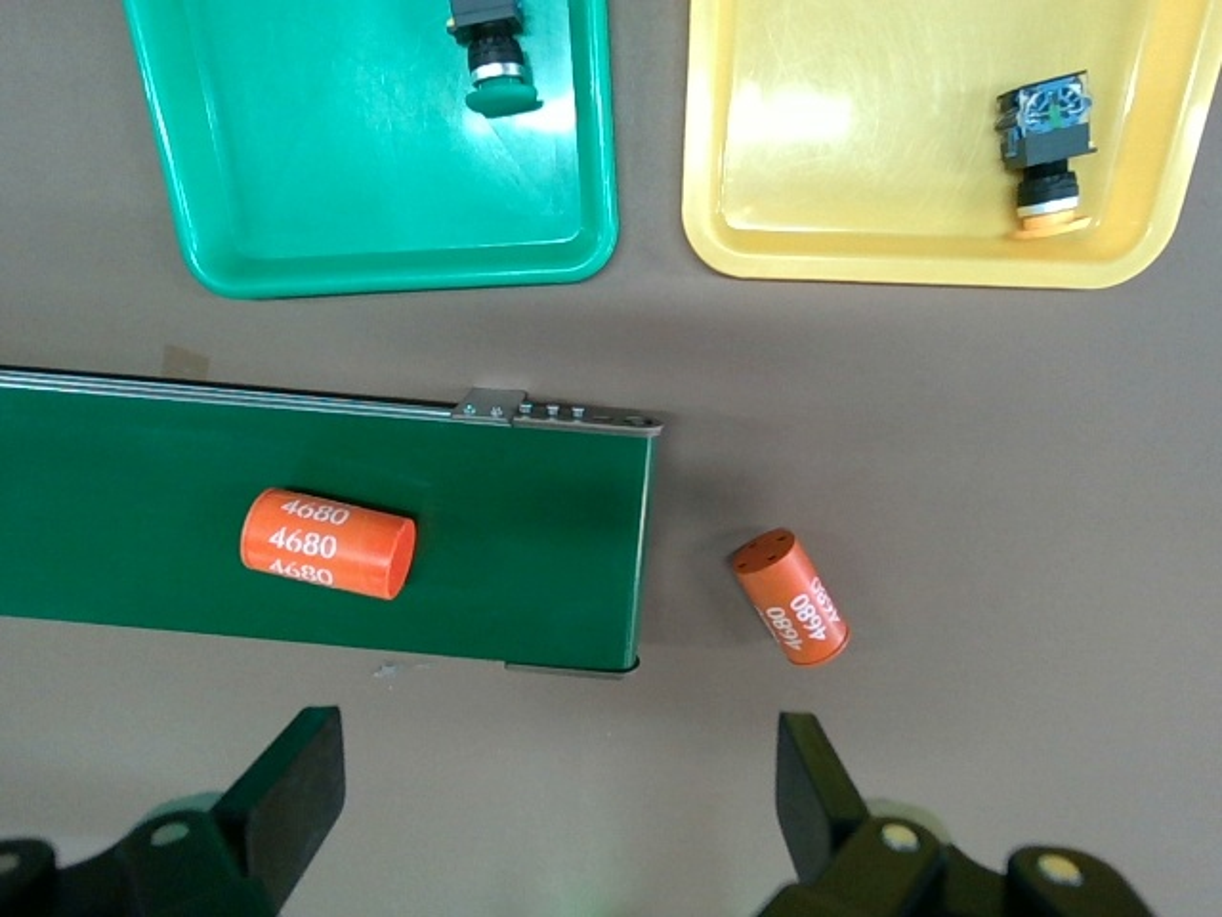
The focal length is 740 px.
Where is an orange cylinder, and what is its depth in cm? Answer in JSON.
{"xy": [298, 535], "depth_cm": 40.5}
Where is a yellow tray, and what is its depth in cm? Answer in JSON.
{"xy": [842, 161], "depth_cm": 41.4}
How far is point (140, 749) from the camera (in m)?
0.577
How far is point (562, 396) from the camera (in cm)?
46.8
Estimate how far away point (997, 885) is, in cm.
10.1
